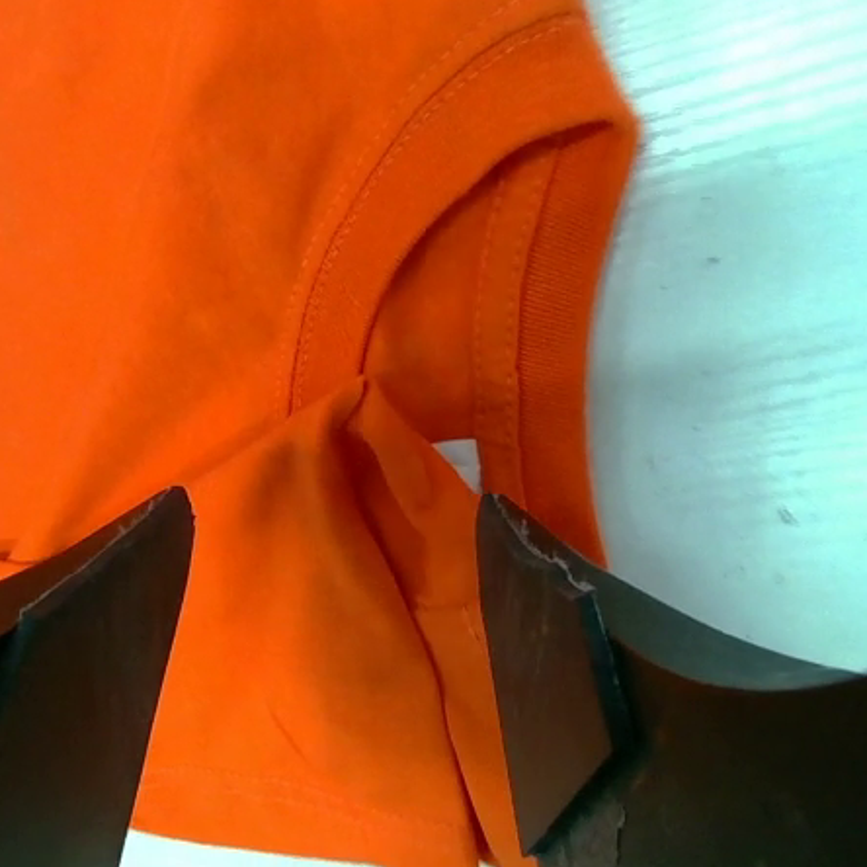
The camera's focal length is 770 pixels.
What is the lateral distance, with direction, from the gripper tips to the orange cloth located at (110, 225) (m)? 0.063 m left, approximately.
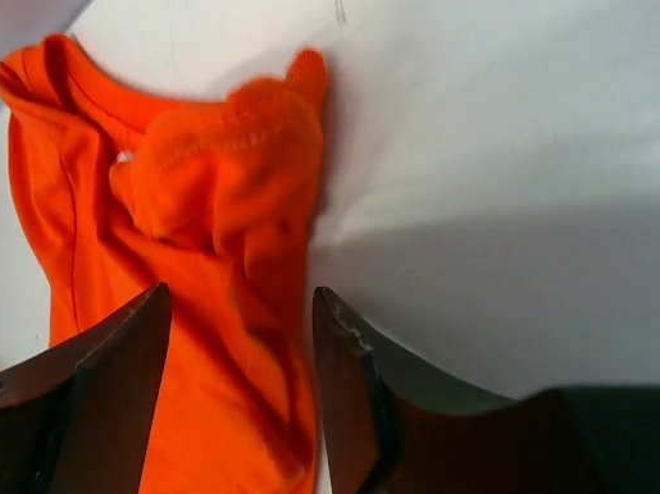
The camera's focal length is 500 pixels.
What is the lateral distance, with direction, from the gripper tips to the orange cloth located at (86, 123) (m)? 0.076 m left, approximately.
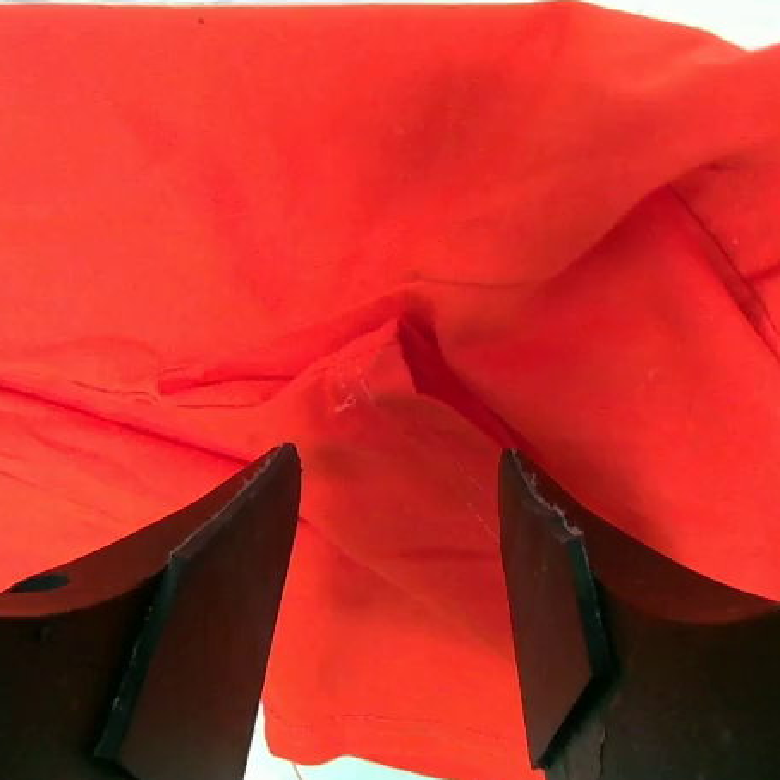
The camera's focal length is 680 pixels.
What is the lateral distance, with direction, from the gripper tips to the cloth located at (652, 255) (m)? 0.055 m right, approximately.
